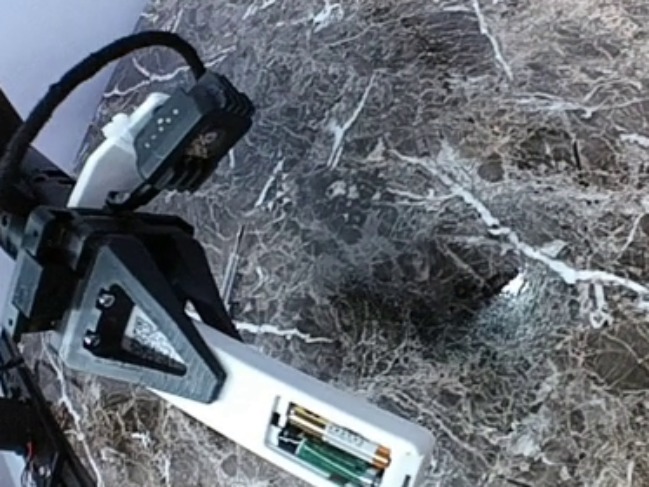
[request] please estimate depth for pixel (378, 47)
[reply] ~39.9 cm
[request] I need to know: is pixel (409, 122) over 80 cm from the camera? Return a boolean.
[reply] false
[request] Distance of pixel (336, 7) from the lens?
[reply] ~44.6 cm
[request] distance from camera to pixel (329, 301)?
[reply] ~36.6 cm
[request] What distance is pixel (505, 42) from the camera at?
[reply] ~32.8 cm
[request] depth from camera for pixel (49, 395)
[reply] ~61.7 cm
